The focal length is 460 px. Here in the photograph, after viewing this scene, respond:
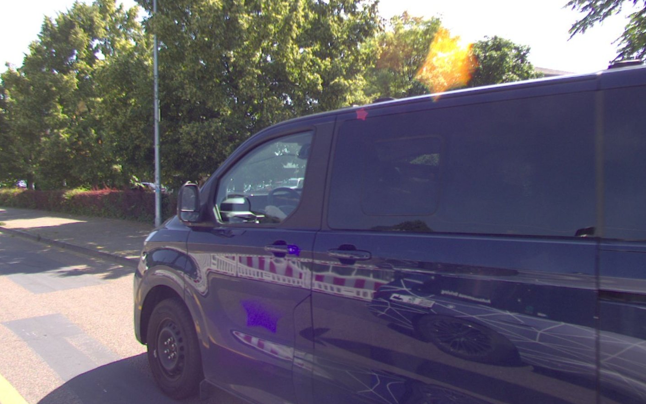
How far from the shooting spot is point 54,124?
68.3ft

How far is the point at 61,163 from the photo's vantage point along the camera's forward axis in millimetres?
21171

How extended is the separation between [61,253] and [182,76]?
504 cm

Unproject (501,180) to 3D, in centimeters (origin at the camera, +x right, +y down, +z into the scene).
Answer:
(69, -8, 178)

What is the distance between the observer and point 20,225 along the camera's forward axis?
1674 centimetres

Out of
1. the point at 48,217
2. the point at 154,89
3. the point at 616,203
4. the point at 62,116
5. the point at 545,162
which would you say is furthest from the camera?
the point at 62,116

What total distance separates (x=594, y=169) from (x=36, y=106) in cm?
2589

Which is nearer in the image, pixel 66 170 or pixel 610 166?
pixel 610 166

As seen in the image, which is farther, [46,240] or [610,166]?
[46,240]

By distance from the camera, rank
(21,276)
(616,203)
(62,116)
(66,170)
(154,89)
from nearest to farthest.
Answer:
(616,203) → (21,276) → (154,89) → (62,116) → (66,170)

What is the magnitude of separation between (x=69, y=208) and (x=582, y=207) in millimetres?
21767

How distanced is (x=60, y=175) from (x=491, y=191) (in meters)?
25.2

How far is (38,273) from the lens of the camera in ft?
26.8

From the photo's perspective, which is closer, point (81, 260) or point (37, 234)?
point (81, 260)

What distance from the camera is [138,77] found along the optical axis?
16.0m

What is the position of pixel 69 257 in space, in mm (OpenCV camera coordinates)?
(-5421, 1145, 9925)

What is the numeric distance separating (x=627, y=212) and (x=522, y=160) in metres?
0.49

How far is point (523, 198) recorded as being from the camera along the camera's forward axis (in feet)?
5.71

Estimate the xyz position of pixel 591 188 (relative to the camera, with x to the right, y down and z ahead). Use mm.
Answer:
(1096, -54, 1870)

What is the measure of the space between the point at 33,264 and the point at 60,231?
18.5ft

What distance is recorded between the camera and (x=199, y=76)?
11749 mm

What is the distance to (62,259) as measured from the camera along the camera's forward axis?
9.78 meters

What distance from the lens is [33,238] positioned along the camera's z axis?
511 inches
